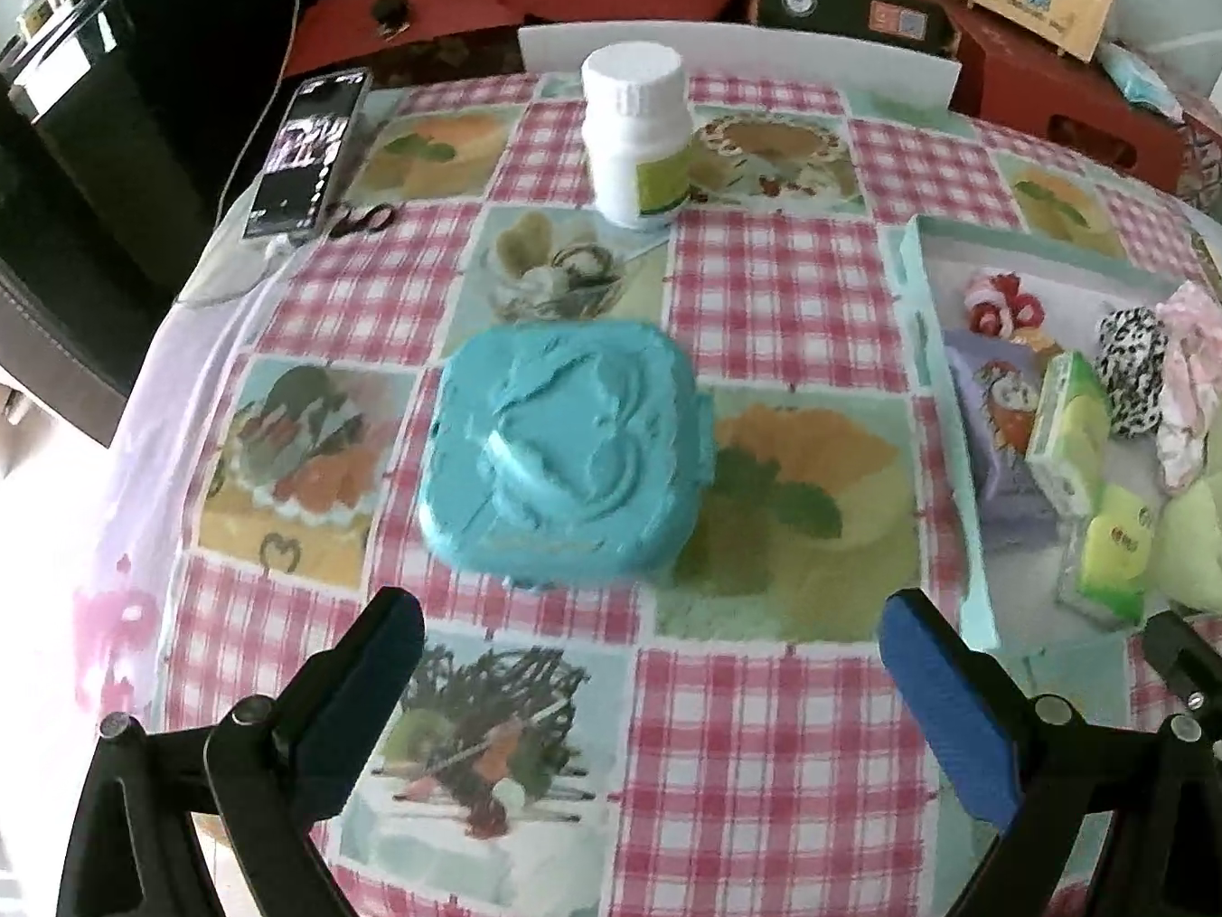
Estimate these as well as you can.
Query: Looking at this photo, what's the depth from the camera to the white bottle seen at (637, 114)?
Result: 23.3 centimeters
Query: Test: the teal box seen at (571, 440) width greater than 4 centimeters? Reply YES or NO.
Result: YES
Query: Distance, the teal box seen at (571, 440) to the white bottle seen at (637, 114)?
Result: 17.6 centimeters
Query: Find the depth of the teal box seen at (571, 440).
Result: 15.0 centimeters
